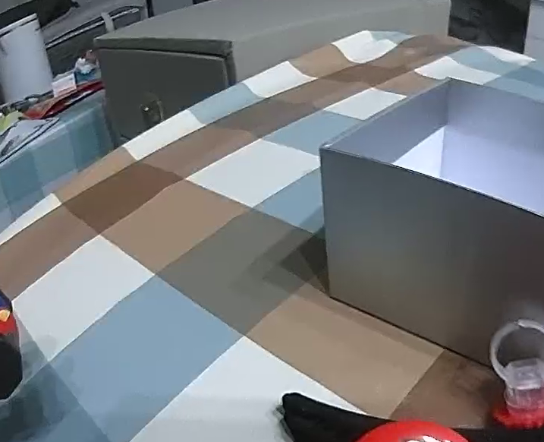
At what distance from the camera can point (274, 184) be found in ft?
0.865

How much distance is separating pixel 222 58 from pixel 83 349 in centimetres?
32.7

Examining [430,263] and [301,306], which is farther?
[301,306]

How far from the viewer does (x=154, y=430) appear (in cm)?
14.4

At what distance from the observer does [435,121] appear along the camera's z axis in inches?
7.86

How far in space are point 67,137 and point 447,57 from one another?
2.111 ft

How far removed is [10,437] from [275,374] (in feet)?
0.367

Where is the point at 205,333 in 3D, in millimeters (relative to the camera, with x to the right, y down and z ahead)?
(-26, 42, 177)

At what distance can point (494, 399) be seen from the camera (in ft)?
0.428

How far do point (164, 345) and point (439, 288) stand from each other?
10.6 centimetres

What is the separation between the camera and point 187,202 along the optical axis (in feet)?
0.865

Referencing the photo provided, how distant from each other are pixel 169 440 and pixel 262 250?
0.098m

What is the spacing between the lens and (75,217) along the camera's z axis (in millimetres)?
278

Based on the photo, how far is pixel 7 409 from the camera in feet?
0.536

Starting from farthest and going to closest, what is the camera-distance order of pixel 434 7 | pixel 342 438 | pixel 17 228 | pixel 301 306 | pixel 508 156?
pixel 434 7
pixel 17 228
pixel 508 156
pixel 301 306
pixel 342 438

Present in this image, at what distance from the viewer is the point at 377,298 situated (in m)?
0.163

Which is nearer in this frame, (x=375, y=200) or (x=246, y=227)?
(x=375, y=200)

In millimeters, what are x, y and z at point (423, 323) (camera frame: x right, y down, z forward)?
(52, 35, 153)

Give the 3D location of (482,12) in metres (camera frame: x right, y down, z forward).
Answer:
(0.788, -0.925, 1.693)

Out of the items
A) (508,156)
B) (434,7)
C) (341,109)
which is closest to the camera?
(508,156)

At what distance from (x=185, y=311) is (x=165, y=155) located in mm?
166

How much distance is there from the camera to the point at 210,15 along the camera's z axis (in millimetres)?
606

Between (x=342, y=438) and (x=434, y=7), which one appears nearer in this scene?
(x=342, y=438)
